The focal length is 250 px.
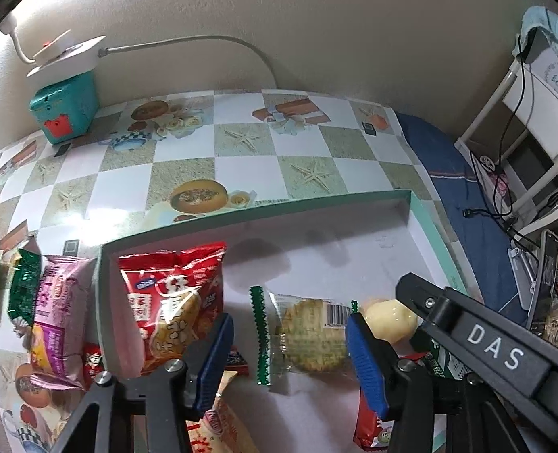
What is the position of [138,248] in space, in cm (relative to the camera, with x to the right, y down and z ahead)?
(-10.2, 1.3, 15.8)

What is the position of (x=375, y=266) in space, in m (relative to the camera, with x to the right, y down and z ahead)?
(0.088, 0.035, 0.211)

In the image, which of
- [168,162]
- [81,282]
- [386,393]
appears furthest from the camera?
[168,162]

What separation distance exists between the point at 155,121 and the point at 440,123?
0.559 metres

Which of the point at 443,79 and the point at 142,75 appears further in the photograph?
the point at 443,79

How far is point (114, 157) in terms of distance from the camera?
0.227 metres

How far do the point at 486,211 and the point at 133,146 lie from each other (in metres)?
0.528

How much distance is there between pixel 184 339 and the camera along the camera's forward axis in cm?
11.9

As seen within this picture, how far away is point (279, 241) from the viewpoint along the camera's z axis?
8.03 inches

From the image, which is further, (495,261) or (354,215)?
(495,261)

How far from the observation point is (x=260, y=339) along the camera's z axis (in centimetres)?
15.3

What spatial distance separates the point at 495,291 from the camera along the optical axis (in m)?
0.231

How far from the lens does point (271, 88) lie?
1.113ft

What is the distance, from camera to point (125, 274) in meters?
0.130

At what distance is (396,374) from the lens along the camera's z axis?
6.5 centimetres

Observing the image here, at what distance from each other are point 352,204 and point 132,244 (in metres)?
0.186

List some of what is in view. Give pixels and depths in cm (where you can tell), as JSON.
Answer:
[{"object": "clear round-cookie packet", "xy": [309, 332]}, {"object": "green packet", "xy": [24, 288]}, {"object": "red snack bag", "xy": [171, 300], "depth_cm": 12.5}, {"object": "yellow jelly cup", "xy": [389, 320], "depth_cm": 15.3}, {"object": "teal block", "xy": [65, 106]}, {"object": "pink packet", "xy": [61, 312]}]

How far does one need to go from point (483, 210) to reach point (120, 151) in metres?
0.532
